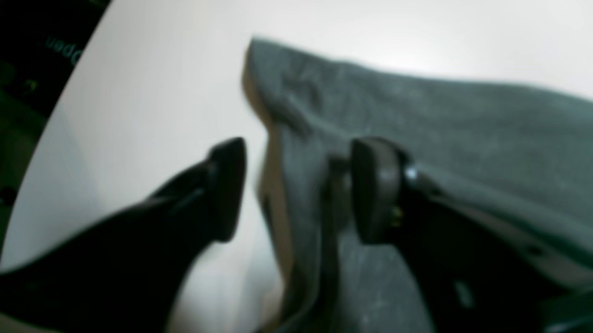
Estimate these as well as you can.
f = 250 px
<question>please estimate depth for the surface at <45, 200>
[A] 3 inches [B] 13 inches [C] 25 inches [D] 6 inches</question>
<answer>D</answer>
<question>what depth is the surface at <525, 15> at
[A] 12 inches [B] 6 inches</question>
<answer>B</answer>
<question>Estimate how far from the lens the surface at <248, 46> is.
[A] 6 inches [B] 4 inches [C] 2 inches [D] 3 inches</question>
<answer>A</answer>
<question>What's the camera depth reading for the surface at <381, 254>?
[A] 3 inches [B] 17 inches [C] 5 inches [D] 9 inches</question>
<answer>C</answer>
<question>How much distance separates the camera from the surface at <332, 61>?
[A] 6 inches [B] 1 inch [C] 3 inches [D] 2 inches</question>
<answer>A</answer>
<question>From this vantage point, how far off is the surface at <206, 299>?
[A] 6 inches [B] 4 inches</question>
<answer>A</answer>
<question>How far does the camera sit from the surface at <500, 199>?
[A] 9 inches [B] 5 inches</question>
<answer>B</answer>
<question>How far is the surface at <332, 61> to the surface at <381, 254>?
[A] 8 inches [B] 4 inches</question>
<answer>B</answer>
